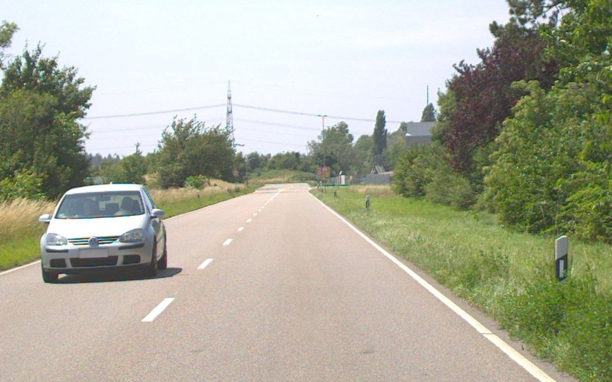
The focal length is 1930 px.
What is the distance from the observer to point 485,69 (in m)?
68.5

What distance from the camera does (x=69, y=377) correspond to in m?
14.9

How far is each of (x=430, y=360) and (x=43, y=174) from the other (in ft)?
149

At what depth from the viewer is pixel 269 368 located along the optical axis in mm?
15612

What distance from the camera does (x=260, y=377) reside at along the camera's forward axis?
14.9 meters

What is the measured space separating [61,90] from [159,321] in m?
48.6

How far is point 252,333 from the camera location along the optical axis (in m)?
18.9

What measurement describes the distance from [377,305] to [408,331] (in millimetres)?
3963

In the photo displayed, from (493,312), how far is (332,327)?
2.81 m

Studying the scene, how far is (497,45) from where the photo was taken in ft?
226

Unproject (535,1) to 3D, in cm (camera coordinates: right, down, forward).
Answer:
(756, -620, 6331)

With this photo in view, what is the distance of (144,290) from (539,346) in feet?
32.8

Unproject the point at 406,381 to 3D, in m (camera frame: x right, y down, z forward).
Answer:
(0.76, 1.43, 14.54)

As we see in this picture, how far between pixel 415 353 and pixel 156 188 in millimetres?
15269

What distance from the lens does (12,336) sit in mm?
19028

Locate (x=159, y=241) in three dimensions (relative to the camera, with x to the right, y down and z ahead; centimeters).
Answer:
(-229, 78, 3014)

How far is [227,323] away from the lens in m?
20.4

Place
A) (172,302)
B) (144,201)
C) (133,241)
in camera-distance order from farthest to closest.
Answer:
(144,201), (133,241), (172,302)

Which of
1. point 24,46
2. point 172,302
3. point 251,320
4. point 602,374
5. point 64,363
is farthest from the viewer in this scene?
point 24,46

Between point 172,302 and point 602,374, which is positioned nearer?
point 602,374

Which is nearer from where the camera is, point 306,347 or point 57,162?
point 306,347

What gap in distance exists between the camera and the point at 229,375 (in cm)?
1494

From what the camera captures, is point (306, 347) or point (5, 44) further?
point (5, 44)
